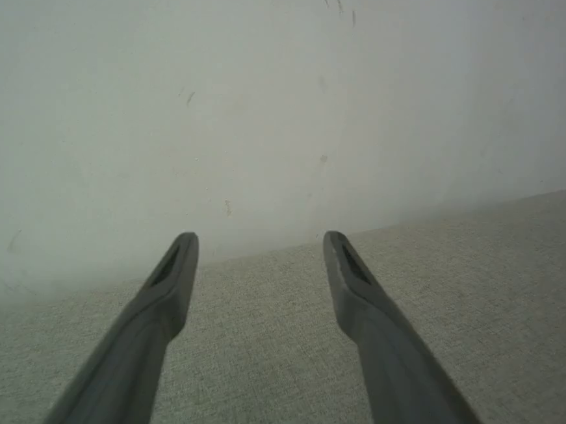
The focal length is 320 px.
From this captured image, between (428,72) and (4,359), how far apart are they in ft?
1.608

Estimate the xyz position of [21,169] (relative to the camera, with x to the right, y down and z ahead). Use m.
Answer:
(-0.254, -0.041, 0.298)

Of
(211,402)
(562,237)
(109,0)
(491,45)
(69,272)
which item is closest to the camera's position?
(211,402)

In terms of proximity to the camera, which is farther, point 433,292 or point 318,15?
point 318,15

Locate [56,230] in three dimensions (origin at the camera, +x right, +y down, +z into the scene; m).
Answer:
(-0.244, 0.019, 0.332)

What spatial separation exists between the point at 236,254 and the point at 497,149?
0.430 metres

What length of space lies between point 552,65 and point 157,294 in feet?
2.044

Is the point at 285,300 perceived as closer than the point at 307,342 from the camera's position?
No

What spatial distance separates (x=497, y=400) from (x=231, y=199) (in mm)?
308

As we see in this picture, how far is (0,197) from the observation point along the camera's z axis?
0.301 m

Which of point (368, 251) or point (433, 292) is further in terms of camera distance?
point (368, 251)

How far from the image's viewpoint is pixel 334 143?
0.401 m

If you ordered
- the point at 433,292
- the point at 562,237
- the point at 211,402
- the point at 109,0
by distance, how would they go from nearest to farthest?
the point at 211,402 < the point at 433,292 < the point at 109,0 < the point at 562,237

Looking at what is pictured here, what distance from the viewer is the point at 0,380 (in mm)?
160

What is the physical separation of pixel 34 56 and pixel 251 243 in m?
0.294

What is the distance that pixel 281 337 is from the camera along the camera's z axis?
188 mm

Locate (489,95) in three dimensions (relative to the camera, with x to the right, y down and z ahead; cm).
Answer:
(29.1, -16.4, 44.9)

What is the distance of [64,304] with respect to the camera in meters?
0.223

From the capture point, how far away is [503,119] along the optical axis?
477mm

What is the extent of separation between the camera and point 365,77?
0.378m

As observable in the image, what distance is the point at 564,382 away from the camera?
15.5cm

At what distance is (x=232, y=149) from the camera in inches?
14.24

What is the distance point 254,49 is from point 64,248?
29.8 centimetres
